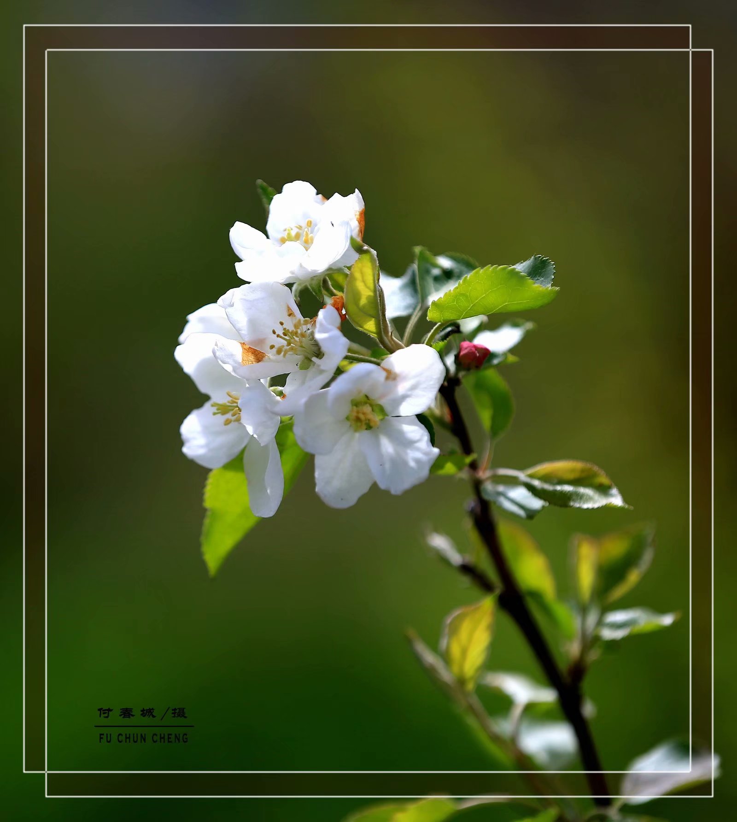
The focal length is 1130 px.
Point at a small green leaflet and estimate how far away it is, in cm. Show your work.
Location: (235, 500)
Edge pixels: (202, 554), (291, 424)
Apparent span = sqrt((291 - 202)^2 + (554 - 424)^2) = 158 px
True span ≈ 4.3 cm
Distance from the camera = focal length * true span / apparent span = 1130 * 4.3 / 158 = 30.8 cm
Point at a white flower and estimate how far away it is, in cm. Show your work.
Location: (230, 413)
Edge pixels: (190, 314), (269, 514)
Apparent span = sqrt((269 - 190)^2 + (514 - 314)^2) = 215 px
True span ≈ 5.6 cm
Distance from the camera = focal length * true span / apparent span = 1130 * 5.6 / 215 = 29.4 cm
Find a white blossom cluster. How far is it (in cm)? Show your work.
Location: (308, 361)
Edge pixels: (271, 201), (345, 506)
Apparent span = sqrt((345 - 271)^2 + (506 - 201)^2) = 314 px
True span ≈ 7.6 cm
Distance from the camera = focal length * true span / apparent span = 1130 * 7.6 / 314 = 27.4 cm
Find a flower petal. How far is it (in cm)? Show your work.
Location: (398, 453)
Edge pixels: (383, 420), (412, 485)
Apparent span = sqrt((412 - 383)^2 + (485 - 420)^2) = 71 px
True span ≈ 1.7 cm
Distance from the camera = focal length * true span / apparent span = 1130 * 1.7 / 71 = 27.1 cm
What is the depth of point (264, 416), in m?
0.26
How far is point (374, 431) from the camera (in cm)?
27.2
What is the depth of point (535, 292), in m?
0.27
